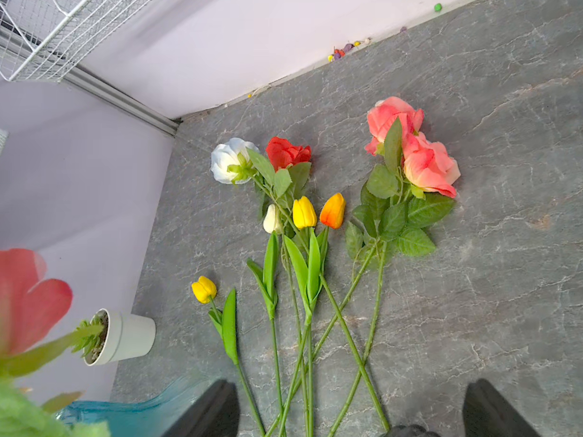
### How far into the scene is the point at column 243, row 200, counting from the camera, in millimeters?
618 mm

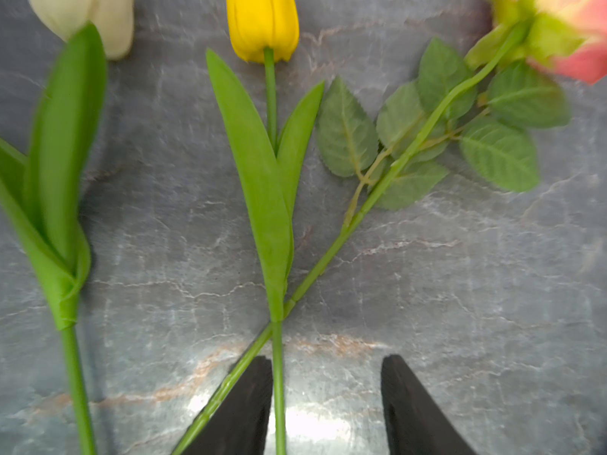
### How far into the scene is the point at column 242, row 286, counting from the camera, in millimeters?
139 mm

